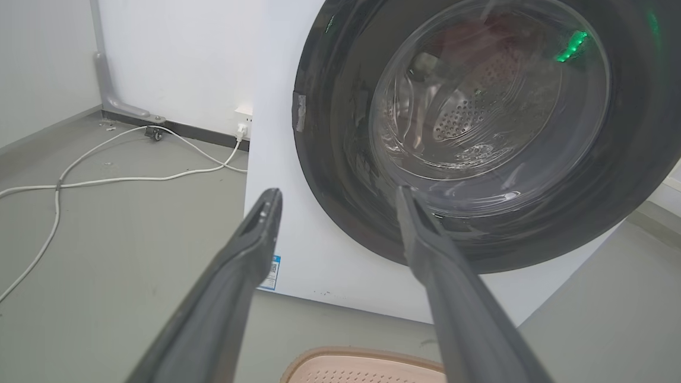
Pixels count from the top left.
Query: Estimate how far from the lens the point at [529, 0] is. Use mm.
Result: 303 mm
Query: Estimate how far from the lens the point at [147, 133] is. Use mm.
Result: 1100 mm
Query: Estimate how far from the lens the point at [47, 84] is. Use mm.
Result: 815 mm
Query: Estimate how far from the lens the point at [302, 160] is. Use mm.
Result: 409 mm
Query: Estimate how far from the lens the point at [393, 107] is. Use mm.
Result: 419 mm
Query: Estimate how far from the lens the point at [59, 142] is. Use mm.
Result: 952 mm
